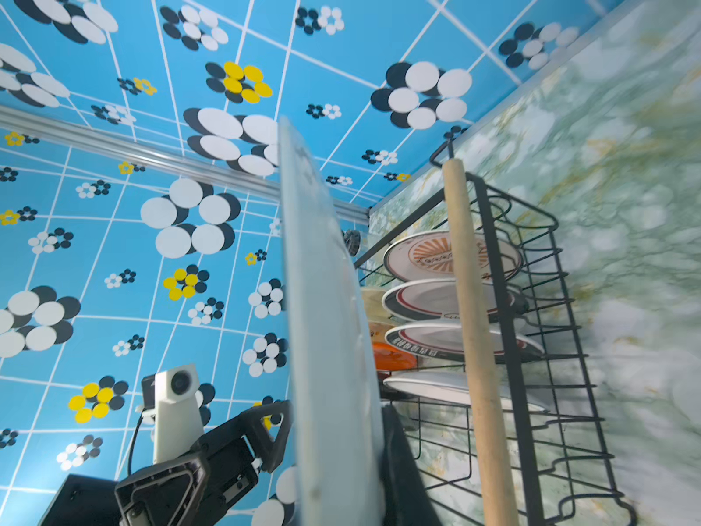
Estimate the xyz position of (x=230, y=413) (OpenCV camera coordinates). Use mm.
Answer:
(-297, 350, 748)

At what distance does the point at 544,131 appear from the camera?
39.1cm

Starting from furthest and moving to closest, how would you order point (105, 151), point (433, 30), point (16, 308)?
point (105, 151) → point (16, 308) → point (433, 30)

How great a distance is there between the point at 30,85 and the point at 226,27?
1.569 feet

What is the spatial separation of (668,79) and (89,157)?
104.3 centimetres

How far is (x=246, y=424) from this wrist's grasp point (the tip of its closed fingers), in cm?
29.2

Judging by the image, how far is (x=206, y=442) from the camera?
8.7 centimetres

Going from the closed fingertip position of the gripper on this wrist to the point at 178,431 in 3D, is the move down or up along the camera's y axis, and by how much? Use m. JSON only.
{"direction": "down", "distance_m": 0.109}

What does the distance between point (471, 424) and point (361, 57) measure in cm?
55.4

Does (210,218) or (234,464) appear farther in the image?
(210,218)

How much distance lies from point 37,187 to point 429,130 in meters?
0.874

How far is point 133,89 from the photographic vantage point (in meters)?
0.576

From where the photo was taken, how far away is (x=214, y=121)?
0.637 meters

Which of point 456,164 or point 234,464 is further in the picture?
point 234,464

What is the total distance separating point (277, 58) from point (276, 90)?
6.7 centimetres

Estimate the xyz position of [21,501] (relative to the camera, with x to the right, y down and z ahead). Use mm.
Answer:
(-632, 428, 600)

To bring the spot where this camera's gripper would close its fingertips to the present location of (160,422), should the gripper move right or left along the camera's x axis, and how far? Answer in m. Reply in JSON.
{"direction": "left", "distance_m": 0.185}

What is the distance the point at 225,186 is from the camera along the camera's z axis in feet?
2.718

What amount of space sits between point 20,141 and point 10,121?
0.038 meters

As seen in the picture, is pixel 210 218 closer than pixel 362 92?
No

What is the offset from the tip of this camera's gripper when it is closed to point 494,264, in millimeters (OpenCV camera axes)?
(121, -47, 150)

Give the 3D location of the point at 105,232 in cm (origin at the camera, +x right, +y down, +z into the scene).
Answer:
(-57.8, -6.8, 71.2)

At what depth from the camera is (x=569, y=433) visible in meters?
0.310

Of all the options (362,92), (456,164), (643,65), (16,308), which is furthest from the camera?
(16,308)

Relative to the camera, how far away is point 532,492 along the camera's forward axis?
0.062m

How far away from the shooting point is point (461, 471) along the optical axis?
0.436 m

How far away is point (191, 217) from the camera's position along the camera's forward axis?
786mm
